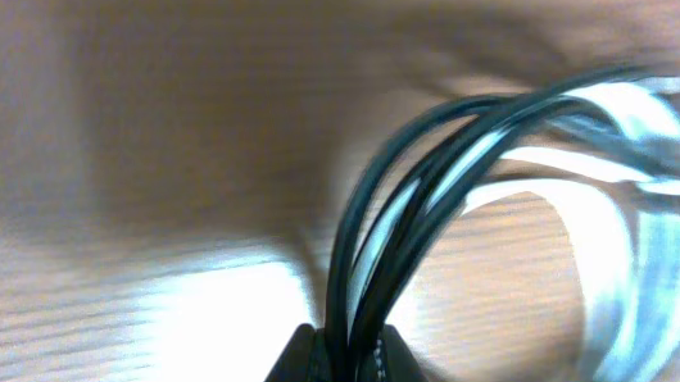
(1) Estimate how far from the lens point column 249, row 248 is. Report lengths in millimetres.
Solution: Roughly 112 millimetres.
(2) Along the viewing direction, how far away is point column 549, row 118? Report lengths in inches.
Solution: Roughly 4.8 inches.
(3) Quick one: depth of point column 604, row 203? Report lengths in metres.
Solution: Roughly 0.136 metres.
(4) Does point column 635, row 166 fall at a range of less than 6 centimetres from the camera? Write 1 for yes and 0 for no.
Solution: 0
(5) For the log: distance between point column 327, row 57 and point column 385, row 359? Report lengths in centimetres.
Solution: Roughly 7.2 centimetres.
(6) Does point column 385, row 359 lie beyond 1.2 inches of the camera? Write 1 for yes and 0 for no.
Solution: 1
